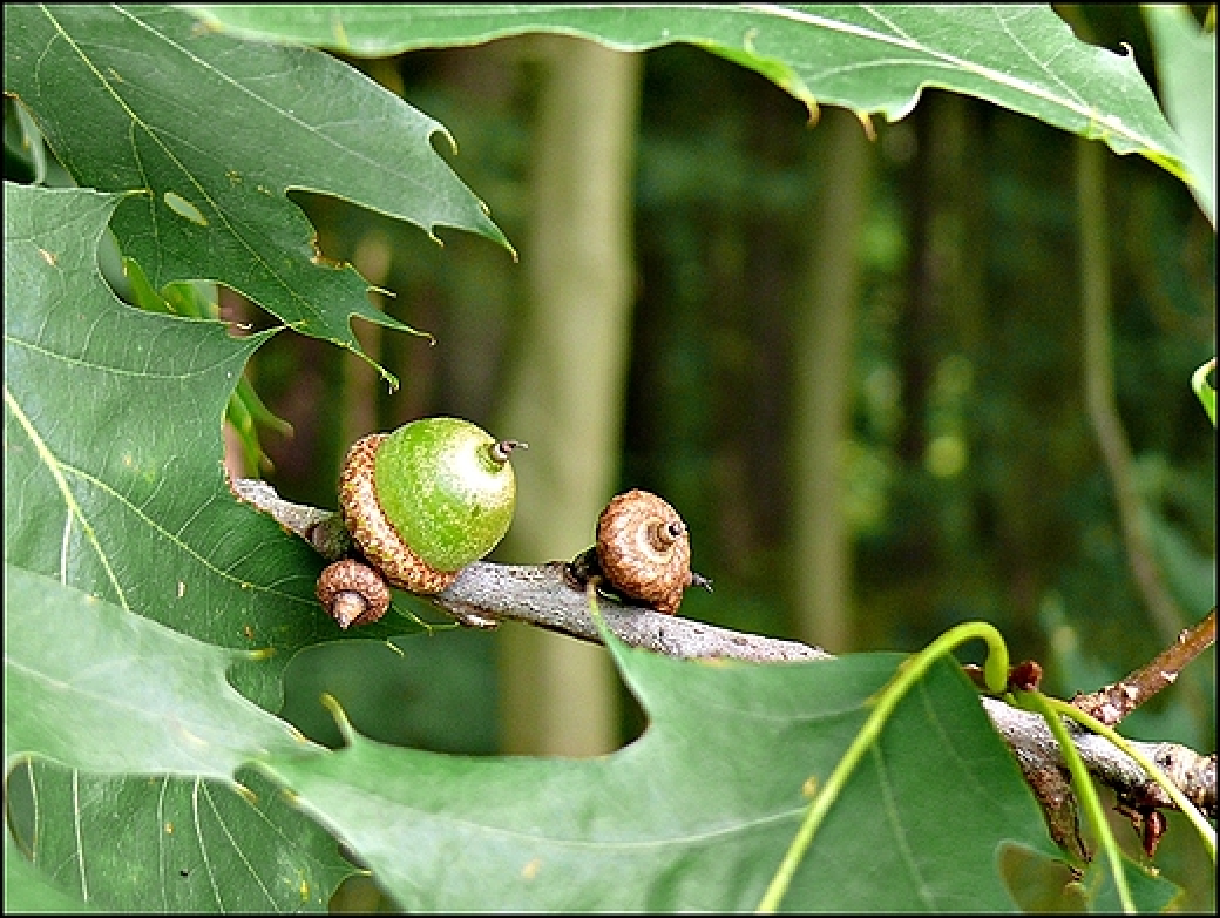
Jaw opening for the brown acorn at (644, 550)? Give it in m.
0.016 meters
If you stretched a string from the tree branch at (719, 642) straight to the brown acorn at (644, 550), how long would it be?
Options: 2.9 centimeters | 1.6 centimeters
1.6 centimeters
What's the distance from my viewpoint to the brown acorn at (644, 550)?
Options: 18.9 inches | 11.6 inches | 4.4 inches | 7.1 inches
11.6 inches
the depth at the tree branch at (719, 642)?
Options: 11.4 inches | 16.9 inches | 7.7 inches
11.4 inches
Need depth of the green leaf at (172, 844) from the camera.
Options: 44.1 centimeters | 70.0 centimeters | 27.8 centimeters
27.8 centimeters
